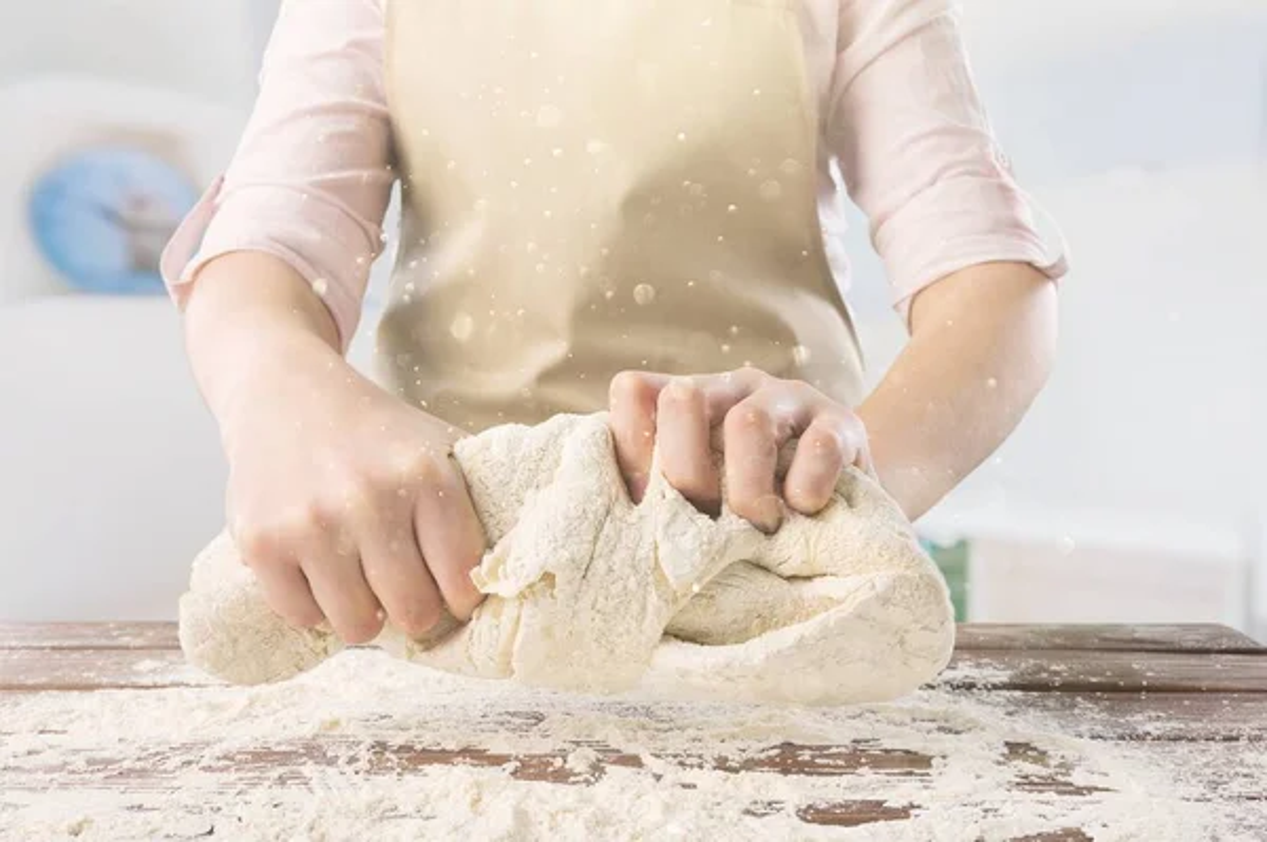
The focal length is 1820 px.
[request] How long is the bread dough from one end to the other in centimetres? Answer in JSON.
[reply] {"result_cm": 28.0}
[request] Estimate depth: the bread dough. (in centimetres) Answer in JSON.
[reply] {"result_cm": 67.2}
